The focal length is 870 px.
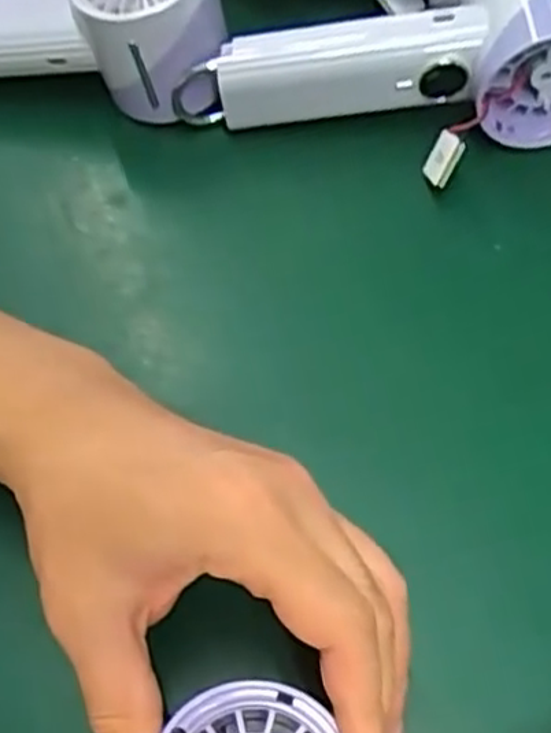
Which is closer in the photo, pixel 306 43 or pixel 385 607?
pixel 385 607

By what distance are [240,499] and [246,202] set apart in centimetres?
22.8

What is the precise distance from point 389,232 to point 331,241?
0.092 feet

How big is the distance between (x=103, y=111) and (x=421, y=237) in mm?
165

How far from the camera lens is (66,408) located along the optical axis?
0.27 m

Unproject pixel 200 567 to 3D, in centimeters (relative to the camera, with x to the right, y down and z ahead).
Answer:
(-2.2, 5.8, 24.3)

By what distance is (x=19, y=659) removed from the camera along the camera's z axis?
0.33m

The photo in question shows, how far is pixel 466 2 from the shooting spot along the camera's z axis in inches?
16.14

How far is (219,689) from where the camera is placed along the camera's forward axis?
253 mm

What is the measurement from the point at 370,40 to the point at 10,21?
170mm

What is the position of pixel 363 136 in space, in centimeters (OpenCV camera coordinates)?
(4.2, -10.7, 43.2)

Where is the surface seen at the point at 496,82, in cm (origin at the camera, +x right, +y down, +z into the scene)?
(9.5, -12.0, 39.6)

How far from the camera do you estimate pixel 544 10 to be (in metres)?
0.38

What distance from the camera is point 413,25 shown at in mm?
400

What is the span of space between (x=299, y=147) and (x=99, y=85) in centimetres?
9.9

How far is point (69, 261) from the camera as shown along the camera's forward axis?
394 mm

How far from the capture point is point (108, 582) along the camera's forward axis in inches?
9.94

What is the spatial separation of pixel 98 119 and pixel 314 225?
4.64 inches

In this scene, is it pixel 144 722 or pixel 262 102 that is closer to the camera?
pixel 144 722

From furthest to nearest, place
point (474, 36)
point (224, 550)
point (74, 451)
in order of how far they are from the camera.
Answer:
point (474, 36) > point (74, 451) > point (224, 550)

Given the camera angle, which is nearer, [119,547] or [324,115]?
[119,547]

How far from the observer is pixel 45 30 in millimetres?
418

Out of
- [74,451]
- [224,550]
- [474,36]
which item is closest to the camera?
[224,550]
